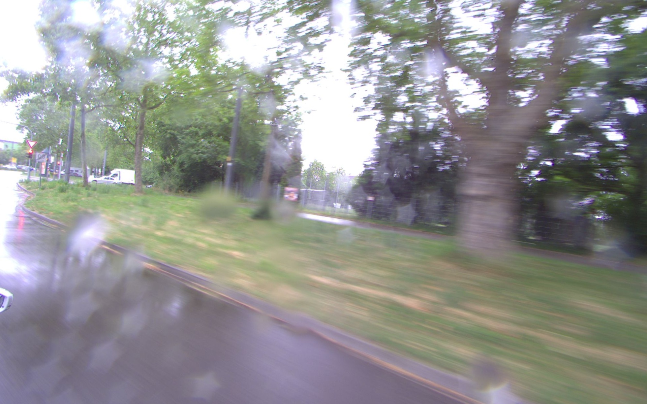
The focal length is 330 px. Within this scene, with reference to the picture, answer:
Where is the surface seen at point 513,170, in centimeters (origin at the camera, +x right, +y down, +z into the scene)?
(326, -68, 577)

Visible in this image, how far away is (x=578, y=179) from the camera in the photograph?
44.3 feet

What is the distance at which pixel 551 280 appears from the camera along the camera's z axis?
5.86m

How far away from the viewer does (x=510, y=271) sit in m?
5.57

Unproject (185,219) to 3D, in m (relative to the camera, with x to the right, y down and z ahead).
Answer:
(-5.09, 0.28, 12.16)

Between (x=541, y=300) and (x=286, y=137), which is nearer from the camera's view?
(x=541, y=300)

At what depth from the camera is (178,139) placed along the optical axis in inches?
1261

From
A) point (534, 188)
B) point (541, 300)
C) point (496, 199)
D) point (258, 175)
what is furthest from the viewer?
point (258, 175)

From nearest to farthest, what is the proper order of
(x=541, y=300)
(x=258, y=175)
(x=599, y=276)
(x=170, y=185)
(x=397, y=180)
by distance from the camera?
(x=541, y=300) → (x=599, y=276) → (x=397, y=180) → (x=258, y=175) → (x=170, y=185)

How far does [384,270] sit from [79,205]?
14063 mm

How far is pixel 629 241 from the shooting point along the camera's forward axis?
1327 cm

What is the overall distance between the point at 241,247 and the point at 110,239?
10.1 ft

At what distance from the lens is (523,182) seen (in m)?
13.8

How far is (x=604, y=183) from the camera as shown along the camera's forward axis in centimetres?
1356

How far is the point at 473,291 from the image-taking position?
5.33 m

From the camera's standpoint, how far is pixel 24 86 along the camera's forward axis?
20.5 m

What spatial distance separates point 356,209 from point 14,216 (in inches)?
1348

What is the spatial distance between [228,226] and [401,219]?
31.5ft

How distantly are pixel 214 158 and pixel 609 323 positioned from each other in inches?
1009

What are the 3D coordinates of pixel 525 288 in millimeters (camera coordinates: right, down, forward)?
(3184, 1182, 5282)

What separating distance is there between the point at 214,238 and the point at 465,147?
6542 mm

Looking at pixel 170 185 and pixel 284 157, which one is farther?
pixel 170 185

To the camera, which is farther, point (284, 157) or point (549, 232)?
point (284, 157)
